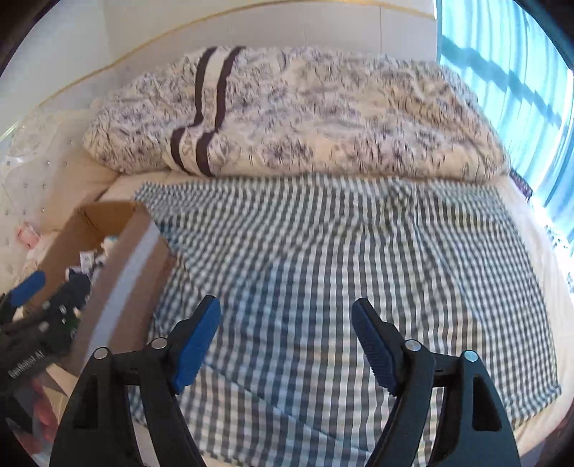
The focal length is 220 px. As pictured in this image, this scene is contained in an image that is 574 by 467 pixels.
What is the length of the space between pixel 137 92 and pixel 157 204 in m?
0.569

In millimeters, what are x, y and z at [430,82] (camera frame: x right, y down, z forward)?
(450, -499, 448)

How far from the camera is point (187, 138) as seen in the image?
499 millimetres

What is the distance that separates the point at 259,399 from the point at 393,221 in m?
0.363

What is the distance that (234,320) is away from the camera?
299mm

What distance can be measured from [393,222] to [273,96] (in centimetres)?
53.8

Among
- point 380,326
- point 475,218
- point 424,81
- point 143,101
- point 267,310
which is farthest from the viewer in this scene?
point 143,101

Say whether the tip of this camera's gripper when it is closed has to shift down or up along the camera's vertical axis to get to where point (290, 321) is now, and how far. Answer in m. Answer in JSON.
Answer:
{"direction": "down", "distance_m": 0.074}

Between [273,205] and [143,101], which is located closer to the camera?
[273,205]

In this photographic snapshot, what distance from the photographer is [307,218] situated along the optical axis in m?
0.418

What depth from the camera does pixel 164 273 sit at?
13.71 inches

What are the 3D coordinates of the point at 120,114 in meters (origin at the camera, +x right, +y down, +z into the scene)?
(-0.618, -0.468, 0.541)

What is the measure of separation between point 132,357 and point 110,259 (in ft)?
0.768

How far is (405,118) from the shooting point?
46.5cm

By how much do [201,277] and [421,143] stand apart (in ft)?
1.820

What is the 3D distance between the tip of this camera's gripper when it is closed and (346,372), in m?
0.181

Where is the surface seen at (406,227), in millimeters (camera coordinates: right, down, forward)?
(219, -25, 366)

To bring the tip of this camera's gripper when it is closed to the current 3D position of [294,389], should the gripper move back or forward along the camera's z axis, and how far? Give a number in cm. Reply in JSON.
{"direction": "forward", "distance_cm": 10.1}

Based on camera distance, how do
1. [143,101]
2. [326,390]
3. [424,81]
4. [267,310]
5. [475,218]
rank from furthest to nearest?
[143,101] → [424,81] → [475,218] → [267,310] → [326,390]

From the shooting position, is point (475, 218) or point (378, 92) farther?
point (378, 92)

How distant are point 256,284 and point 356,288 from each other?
0.152m

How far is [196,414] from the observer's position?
20.9cm

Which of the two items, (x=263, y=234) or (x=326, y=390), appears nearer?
(x=326, y=390)

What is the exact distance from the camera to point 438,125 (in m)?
0.431

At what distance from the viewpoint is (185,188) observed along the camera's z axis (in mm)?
524

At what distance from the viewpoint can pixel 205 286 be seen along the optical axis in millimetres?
343

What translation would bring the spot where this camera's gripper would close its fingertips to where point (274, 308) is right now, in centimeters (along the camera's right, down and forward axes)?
(-1.9, 5.9, 18.0)
